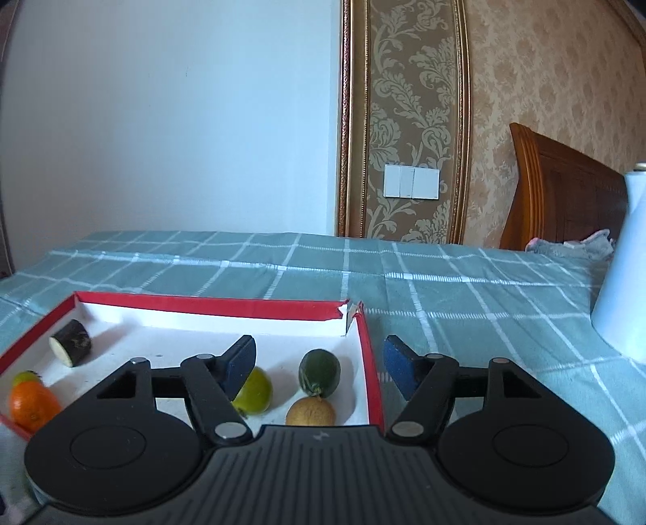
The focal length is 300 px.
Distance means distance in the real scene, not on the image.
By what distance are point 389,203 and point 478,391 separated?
76.5cm

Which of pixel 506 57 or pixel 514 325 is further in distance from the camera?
pixel 506 57

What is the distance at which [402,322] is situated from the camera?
1.015ft

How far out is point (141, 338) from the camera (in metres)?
0.252

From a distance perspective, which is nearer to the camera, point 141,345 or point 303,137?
point 141,345

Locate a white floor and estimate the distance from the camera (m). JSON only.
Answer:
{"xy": [281, 351], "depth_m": 0.253}

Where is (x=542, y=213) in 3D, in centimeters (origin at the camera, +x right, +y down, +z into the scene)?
(74.7, -18.7, 80.7)

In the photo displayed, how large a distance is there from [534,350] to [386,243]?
354 millimetres

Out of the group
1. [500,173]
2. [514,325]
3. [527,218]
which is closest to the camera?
[514,325]

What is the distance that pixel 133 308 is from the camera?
27.0cm

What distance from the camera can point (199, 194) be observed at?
79.4cm

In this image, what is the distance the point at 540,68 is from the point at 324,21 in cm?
87.4

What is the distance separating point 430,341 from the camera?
27.7cm

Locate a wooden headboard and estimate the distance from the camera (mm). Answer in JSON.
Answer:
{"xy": [556, 194], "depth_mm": 830}

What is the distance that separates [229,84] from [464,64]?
698mm

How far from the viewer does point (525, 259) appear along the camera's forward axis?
1.679 ft

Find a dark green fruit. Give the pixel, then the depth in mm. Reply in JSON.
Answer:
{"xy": [319, 372], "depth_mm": 194}

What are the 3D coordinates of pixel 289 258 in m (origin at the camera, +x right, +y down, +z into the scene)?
(-0.048, -0.016, 0.468)

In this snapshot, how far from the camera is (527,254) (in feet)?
1.791

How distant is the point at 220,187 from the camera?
31.40 inches
